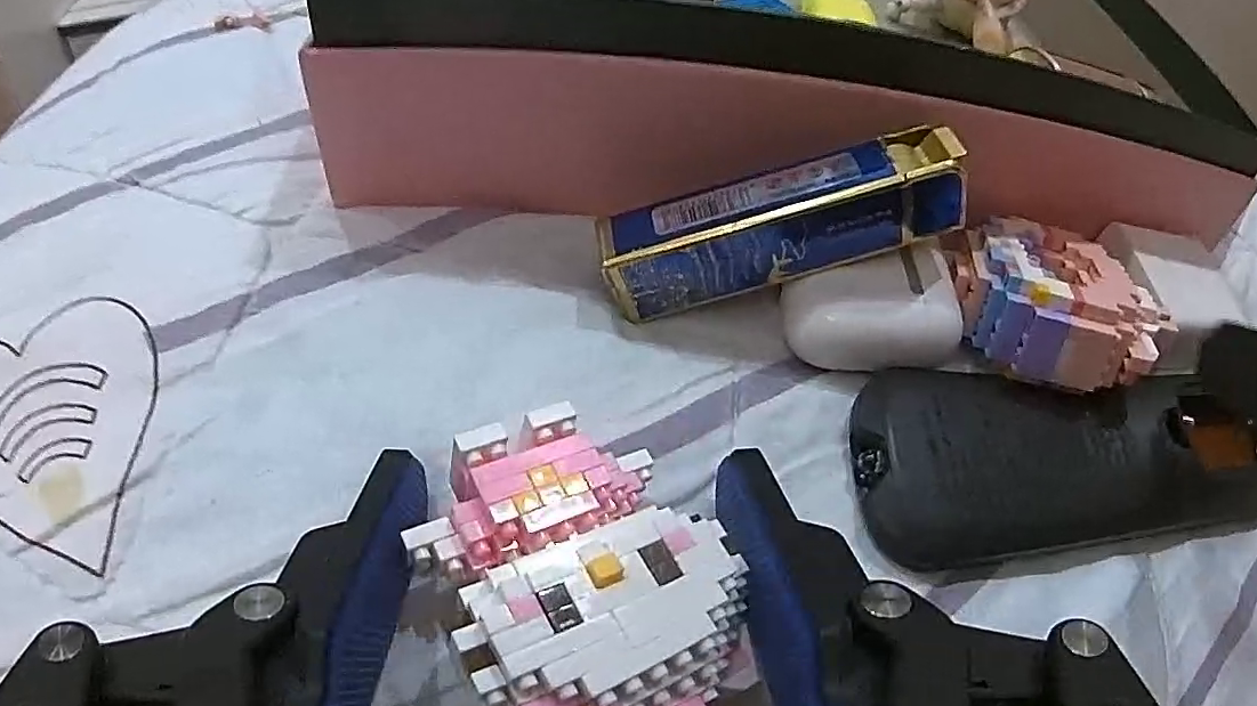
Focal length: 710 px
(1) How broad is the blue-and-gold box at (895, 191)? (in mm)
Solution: 23 millimeters
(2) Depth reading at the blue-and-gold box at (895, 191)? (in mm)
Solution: 129 millimeters
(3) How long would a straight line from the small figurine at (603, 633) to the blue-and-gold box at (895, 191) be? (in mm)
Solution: 100 millimeters
